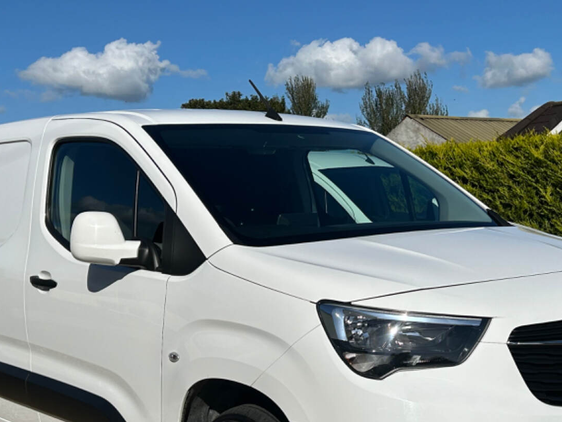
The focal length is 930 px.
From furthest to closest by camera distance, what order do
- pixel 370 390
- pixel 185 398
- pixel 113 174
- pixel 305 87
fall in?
pixel 305 87 → pixel 113 174 → pixel 185 398 → pixel 370 390

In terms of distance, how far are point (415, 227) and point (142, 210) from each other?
1.23 meters

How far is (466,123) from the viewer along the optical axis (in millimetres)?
38845

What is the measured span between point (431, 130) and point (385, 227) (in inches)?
1302

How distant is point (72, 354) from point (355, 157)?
1.73 m

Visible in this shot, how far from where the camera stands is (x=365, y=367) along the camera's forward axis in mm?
3124

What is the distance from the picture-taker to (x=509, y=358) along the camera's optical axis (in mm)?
3134

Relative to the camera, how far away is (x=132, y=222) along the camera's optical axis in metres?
4.24

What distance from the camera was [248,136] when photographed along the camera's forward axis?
4.59m

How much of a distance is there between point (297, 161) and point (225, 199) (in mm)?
663

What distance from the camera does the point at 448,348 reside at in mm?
3133

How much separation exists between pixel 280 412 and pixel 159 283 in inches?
32.8

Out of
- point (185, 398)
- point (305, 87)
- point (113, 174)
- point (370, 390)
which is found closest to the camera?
point (370, 390)

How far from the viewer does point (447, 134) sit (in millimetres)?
36001

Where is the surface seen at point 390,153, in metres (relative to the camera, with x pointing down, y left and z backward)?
(-0.32, -0.60, -5.10)

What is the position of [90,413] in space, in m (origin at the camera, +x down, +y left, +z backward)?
(0.94, 0.89, -4.30)

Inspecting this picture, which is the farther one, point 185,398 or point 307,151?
point 307,151

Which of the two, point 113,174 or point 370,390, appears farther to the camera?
point 113,174

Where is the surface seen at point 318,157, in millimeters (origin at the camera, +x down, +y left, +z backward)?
(-267, -192, -4690)

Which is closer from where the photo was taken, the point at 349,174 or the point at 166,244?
the point at 166,244

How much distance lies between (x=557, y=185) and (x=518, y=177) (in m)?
0.53

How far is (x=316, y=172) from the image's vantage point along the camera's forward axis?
461 cm

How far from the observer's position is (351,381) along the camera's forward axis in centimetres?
310
